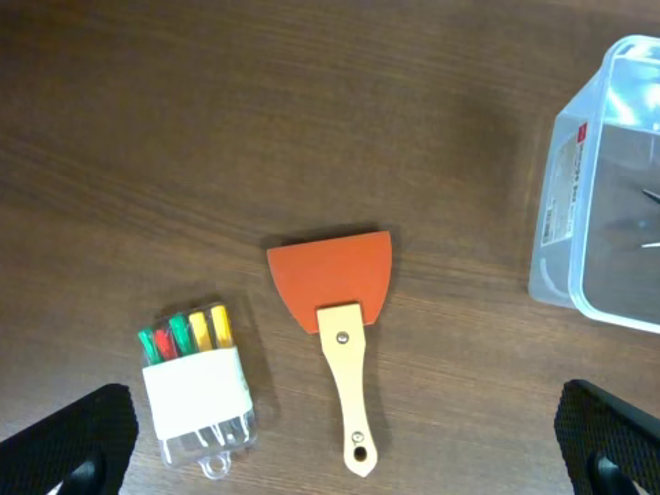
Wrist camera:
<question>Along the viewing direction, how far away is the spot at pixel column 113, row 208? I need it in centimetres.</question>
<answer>I'd say 38.4 centimetres.</answer>
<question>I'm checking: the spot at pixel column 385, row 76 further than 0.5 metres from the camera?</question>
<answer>No</answer>
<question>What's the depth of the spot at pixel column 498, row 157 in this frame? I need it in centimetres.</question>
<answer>37.3 centimetres from the camera.</answer>
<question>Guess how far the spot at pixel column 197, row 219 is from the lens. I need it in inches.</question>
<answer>Roughly 14.9 inches.</answer>
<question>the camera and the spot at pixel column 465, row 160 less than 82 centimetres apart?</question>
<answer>Yes</answer>
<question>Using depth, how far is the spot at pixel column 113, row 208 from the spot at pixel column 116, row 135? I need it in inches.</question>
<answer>The distance is about 2.5 inches.</answer>
